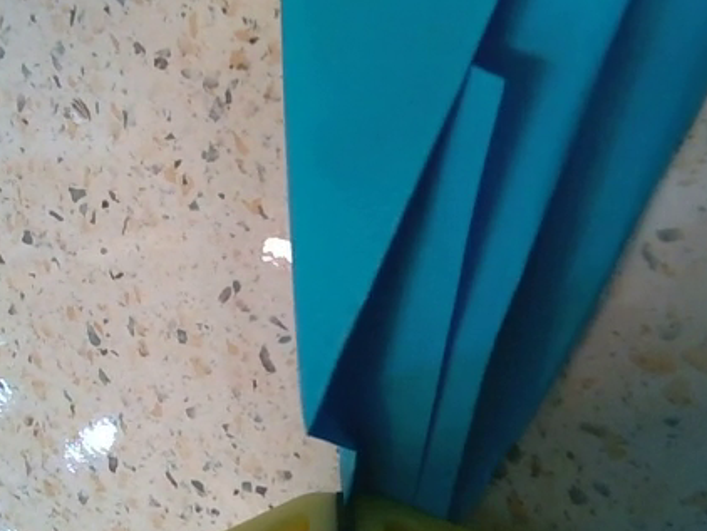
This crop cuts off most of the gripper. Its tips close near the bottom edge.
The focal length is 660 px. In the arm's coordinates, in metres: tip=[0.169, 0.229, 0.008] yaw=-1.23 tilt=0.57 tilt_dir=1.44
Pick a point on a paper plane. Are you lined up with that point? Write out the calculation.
Paper plane: pixel (471, 128)
Spot straight below the gripper: (360, 516)
Error right in the picture: about 0.016 m
Error up in the picture: about 0.055 m
Picture right, in the arm's axes = (cos(yaw), sin(yaw)) = (cos(-1.23), sin(-1.23)) = (0.334, -0.942)
Picture up, in the arm's axes = (-sin(yaw), cos(yaw)) = (0.942, 0.334)
Move = error right * picture right + error up * picture up = 0.016 * (0.334, -0.942) + 0.055 * (0.942, 0.334) = (0.057, 0.003) m
Goal = tip + move = (0.169, 0.229) + (0.057, 0.003) = (0.226, 0.232) m
Distance to move = sqrt(0.057^2 + 0.003^2) = 0.057 m
Lined up (within 0.02 m)? 0.057 >= 0.02, so no
